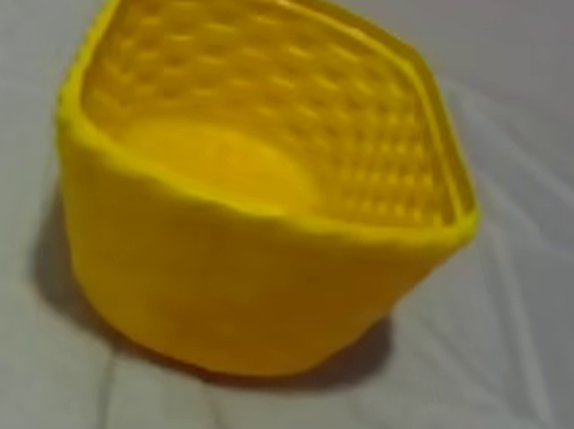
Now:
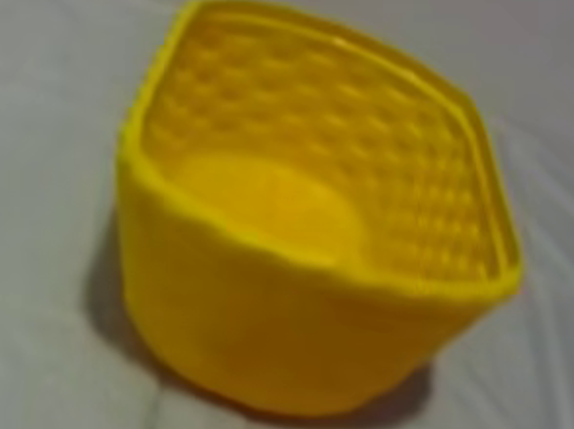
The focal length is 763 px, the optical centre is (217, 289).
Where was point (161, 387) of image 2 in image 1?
[113, 354]
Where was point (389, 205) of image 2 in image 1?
[340, 164]
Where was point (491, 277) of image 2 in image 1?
[447, 224]
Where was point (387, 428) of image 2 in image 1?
[349, 386]
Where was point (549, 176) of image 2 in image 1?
[503, 133]
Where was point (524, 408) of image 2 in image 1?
[489, 362]
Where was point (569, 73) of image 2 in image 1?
[518, 30]
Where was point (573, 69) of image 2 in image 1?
[522, 26]
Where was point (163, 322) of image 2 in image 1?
[112, 286]
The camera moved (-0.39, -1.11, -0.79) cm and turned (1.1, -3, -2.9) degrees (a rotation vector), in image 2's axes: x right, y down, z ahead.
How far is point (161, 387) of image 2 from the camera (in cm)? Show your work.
Same point in image 1: (113, 354)
Lens distortion: small
With the camera's turn undone = (113, 354) rotated by (-1.1, 3, 2.9) degrees = (150, 364)
Disparity in y = 364 - 387 = -23 px
Pixels from centre = 364 - 289 = 75 px
Depth = (focal length * move down - pixels from centre * move ahead) / disparity = (763 * (-1.11) - 75 * (-0.79)) / (-23) = (-846.93 - (-59.25)) / (-23) = -787.68 / (-23) = 34.2 cm
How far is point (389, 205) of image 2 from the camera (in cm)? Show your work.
Same point in image 1: (340, 164)
Lens distortion: small
With the camera's turn undone = (340, 164) rotated by (-1.1, 3, 2.9) degrees = (387, 185)
Disparity in y = 185 - 205 = -20 px
Pixels from centre = 185 - 289 = -104 px
Depth = (focal length * move down - pixels from centre * move ahead) / disparity = (763 * (-1.11) - (-104) * (-0.79)) / (-20) = (-846.93 - 82.16) / (-20) = -929.09 / (-20) = 46.5 cm
